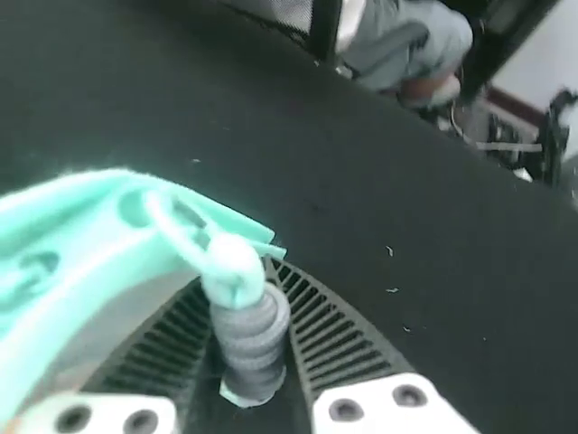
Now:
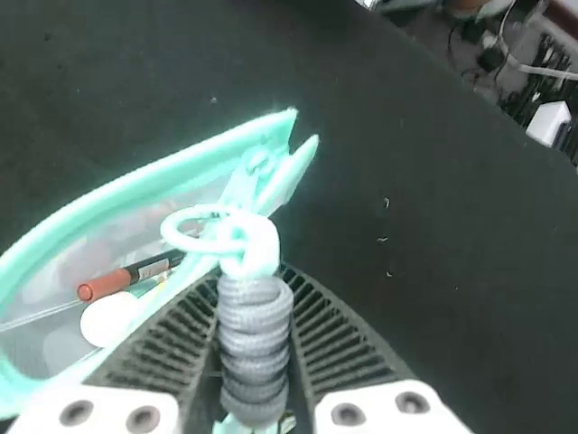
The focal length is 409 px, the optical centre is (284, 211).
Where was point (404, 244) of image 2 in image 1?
[418, 298]
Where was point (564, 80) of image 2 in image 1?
[520, 152]
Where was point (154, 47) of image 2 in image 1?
[132, 116]
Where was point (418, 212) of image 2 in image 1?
[426, 261]
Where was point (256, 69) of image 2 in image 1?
[239, 131]
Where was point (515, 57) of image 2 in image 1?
[469, 137]
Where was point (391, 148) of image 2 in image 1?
[386, 199]
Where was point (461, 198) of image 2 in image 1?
[467, 244]
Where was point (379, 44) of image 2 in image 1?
[357, 105]
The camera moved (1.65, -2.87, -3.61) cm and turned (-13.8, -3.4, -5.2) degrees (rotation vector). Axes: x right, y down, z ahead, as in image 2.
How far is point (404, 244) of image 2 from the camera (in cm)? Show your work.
Match in image 1: (418, 298)
Lens distortion: small
Without the rotation = (418, 298) rotated by (13.8, 3.4, 5.2) degrees = (438, 212)
Parallax in x = 438 - 404 = 34 px
Pixels from centre = 438 - 284 = 154 px
Depth = (focal length * move right - pixels from centre * move ahead) / parallax = (409 * 1.65 - 154 * (-3.61)) / 34 = (674.85 - (-555.94)) / 34 = 1230.79 / 34 = 36.2 cm
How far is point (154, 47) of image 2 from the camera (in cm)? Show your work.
Match in image 1: (132, 116)
Lens distortion: small
Without the rotation = (132, 116) rotated by (13.8, 3.4, 5.2) degrees = (161, -7)
Parallax in y = -7 - 47 = -54 px
Pixels from centre = -7 - 211 = -218 px
Depth = (focal length * move down - pixels from centre * move ahead) / parallax = (409 * (-2.87) - (-218) * (-3.61)) / (-54) = (-1173.83 - 786.98) / (-54) = -1960.81 / (-54) = 36.3 cm
